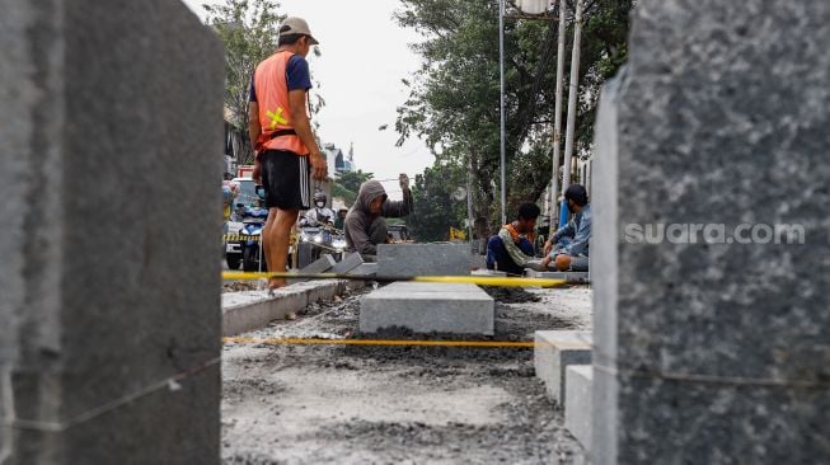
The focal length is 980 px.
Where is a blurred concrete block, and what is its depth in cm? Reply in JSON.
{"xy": [578, 403], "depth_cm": 207.3}
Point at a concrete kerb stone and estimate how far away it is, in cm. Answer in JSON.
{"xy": [428, 309], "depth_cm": 322.3}
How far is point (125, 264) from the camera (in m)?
1.606
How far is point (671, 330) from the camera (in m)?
1.640
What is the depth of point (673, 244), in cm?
163.9
